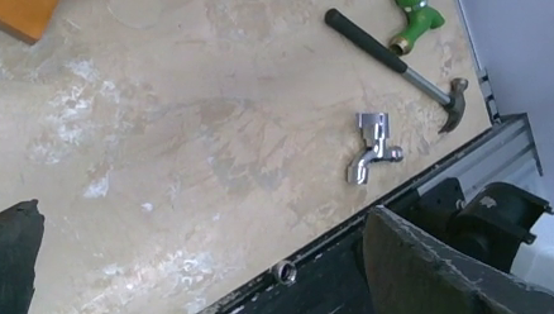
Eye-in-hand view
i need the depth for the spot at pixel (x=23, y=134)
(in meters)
0.413 m, roughly.
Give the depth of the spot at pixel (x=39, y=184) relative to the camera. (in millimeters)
Somewhere near 418 mm.
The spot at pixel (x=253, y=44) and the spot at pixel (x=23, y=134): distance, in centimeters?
That's roughly 24.4 cm.
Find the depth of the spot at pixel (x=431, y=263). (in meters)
0.104 m, roughly.
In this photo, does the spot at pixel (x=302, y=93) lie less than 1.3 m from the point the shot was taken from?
yes
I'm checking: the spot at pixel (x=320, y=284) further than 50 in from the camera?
no
